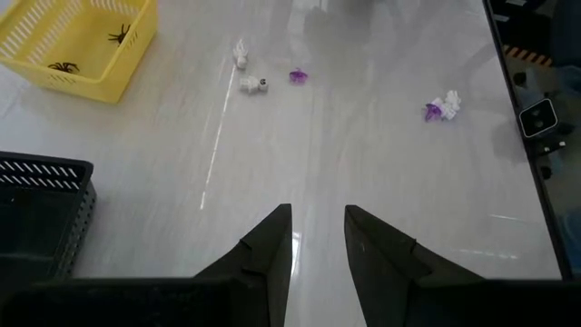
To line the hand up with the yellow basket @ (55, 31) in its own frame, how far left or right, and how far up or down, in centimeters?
It's 28.0 centimeters to the left and 8.7 centimeters up.

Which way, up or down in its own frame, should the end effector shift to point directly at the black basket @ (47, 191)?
For pointing at the black basket @ (47, 191), the required vertical shift in the tool frame is down.

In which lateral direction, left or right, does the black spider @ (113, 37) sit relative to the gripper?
I'd say left.

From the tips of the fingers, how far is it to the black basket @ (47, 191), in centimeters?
29.0 centimeters.

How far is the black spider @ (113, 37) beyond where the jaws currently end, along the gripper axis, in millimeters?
Close to 287 millimeters.

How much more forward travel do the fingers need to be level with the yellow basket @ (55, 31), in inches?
Roughly 10.4 inches ahead of the tips.

